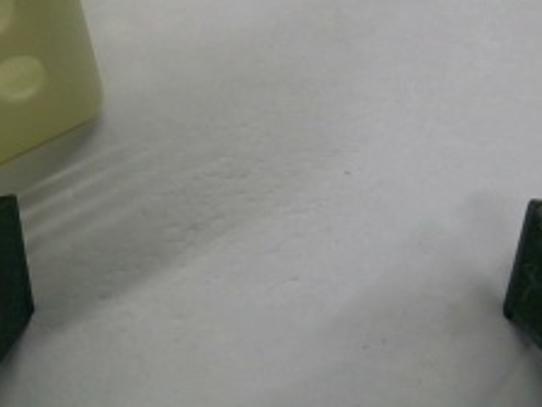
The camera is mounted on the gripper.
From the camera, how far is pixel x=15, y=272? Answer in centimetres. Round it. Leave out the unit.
8

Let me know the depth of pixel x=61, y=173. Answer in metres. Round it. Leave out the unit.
0.11

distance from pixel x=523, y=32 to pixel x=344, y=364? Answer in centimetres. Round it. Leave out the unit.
10

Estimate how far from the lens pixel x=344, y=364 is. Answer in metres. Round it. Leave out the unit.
0.09

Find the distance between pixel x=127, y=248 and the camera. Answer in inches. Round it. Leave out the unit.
4

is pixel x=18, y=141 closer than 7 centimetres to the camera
No

